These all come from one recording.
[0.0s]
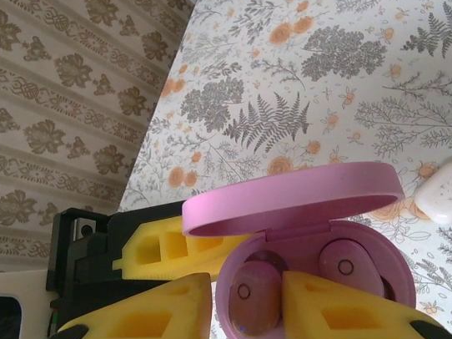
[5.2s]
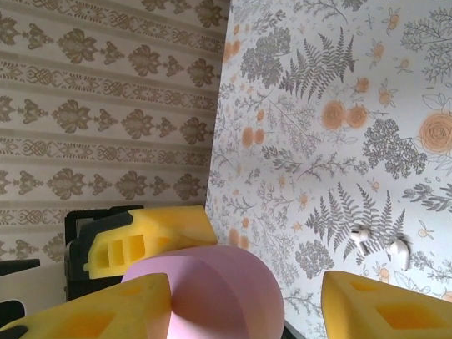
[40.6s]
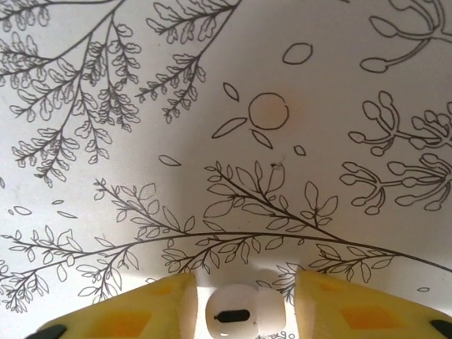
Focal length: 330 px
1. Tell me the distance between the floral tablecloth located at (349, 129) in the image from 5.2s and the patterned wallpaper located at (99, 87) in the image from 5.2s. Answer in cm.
around 52.4 cm
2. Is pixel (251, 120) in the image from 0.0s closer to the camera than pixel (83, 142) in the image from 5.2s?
yes
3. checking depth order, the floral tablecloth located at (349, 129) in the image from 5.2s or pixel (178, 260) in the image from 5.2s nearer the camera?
pixel (178, 260) in the image from 5.2s
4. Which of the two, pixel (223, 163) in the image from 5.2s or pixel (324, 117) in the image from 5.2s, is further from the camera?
pixel (223, 163) in the image from 5.2s
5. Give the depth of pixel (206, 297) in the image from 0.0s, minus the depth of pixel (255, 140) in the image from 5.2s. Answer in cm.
-52.0 cm
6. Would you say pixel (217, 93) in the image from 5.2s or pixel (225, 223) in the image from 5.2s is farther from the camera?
pixel (217, 93) in the image from 5.2s
